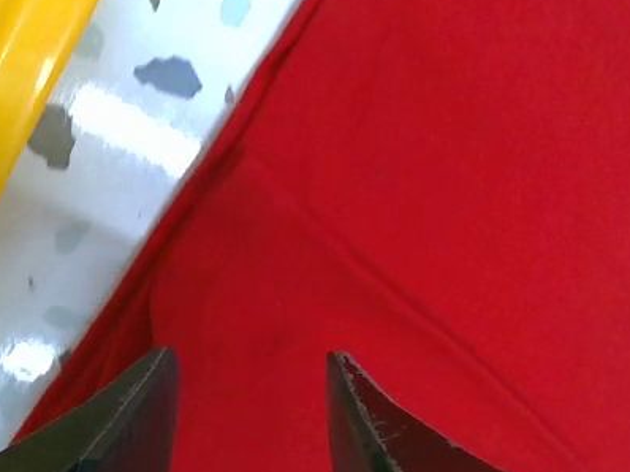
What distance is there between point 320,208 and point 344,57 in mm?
49

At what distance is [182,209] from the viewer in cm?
18.7

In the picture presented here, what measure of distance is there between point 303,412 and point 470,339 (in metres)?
0.08

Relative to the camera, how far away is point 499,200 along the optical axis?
247mm

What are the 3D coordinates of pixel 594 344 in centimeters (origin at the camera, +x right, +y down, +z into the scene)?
(13.2, 5.1, 29.5)

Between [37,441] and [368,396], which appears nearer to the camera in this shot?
[37,441]

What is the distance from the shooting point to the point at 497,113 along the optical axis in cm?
23.7

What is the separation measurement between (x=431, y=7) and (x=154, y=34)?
0.315 ft

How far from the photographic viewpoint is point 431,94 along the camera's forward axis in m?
0.22

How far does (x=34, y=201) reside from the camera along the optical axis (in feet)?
0.55

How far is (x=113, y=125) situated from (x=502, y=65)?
144 mm

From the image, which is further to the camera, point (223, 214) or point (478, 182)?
point (478, 182)

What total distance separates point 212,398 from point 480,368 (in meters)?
0.12

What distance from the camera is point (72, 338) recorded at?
0.18 m

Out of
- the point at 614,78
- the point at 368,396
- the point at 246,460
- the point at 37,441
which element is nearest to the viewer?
the point at 37,441

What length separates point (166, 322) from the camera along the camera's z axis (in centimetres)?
19.0

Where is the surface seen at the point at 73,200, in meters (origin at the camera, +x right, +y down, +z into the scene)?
(-0.069, -0.010, 0.174)

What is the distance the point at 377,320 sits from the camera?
9.02 inches

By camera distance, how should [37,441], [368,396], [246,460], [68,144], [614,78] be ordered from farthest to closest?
[614,78] > [246,460] > [68,144] > [368,396] > [37,441]

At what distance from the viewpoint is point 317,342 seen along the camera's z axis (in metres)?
0.22

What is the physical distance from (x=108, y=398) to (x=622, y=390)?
11.26 inches

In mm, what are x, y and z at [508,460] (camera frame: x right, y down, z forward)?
(89, 103, 282)

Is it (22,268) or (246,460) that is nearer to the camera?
(22,268)
